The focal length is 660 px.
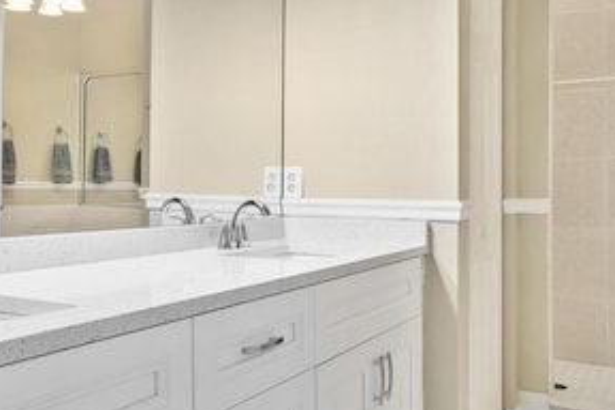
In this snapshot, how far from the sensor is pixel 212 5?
223 centimetres

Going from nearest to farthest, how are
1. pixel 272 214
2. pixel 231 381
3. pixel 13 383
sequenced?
pixel 13 383, pixel 231 381, pixel 272 214

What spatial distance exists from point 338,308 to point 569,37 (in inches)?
112

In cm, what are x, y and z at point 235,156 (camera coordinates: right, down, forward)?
(-26, -17, 232)

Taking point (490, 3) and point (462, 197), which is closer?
point (462, 197)

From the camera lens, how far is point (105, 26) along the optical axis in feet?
5.87

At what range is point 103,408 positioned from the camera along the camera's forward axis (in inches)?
36.1

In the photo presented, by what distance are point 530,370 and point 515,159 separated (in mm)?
943

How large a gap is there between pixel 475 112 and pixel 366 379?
1122 millimetres

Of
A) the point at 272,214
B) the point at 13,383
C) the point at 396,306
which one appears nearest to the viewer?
the point at 13,383

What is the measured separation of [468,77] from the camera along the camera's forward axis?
2276 millimetres

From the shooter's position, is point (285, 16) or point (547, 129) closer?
point (285, 16)

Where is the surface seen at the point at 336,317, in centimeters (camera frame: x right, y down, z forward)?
(6, 27, 162)

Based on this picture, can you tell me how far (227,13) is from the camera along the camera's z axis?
7.53ft

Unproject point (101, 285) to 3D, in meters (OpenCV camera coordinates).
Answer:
(-0.42, 0.16, 1.30)

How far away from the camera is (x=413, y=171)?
224 cm

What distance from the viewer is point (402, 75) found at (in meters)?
2.25

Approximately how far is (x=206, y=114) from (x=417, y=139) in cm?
72

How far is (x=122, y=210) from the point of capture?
1.87 meters

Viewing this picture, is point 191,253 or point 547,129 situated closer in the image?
point 191,253

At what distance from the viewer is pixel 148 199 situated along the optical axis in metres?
1.99

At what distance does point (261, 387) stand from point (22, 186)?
29.7 inches

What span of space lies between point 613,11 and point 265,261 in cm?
284
